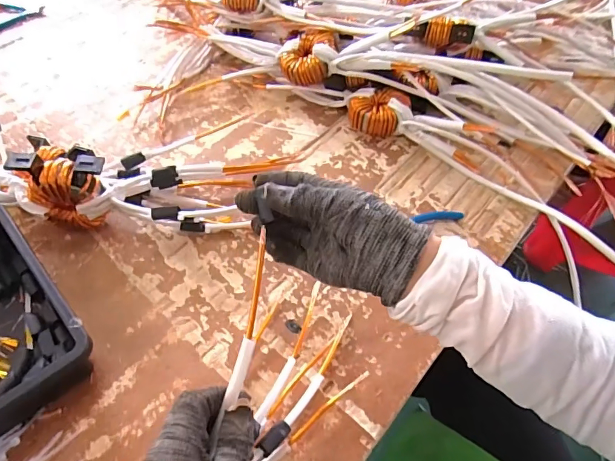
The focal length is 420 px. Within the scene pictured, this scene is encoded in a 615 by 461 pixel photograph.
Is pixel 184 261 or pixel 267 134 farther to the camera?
pixel 267 134

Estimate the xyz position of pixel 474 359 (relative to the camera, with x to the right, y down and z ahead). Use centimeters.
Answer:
(11.3, 8.8, 29.1)

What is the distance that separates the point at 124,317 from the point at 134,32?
638 millimetres

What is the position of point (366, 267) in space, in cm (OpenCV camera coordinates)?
(4.1, 2.6, 29.4)

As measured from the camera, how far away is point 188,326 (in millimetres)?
449

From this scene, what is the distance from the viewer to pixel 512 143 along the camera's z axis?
0.646 meters

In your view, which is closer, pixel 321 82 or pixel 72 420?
pixel 72 420

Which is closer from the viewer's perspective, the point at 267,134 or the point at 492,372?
the point at 492,372

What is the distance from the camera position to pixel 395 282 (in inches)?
11.25

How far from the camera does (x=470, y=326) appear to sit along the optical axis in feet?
0.910

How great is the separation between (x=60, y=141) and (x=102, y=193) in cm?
22.1

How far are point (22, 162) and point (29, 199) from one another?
1.81 inches

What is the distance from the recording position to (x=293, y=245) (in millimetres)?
353

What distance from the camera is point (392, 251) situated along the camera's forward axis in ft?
0.940

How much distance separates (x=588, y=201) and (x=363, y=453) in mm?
457

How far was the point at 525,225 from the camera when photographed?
55.1 cm

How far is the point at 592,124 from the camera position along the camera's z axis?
66.7 cm

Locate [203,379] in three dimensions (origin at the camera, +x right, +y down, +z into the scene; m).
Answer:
(-0.104, 0.150, 0.414)

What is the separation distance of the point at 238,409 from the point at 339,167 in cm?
39.1

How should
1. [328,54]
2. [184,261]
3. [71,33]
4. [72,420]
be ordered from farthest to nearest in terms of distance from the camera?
[71,33] > [328,54] > [184,261] > [72,420]

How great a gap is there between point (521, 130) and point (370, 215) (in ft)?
1.564

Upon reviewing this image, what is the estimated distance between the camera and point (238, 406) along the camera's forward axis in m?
0.303

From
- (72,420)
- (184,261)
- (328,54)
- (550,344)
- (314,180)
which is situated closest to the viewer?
(550,344)
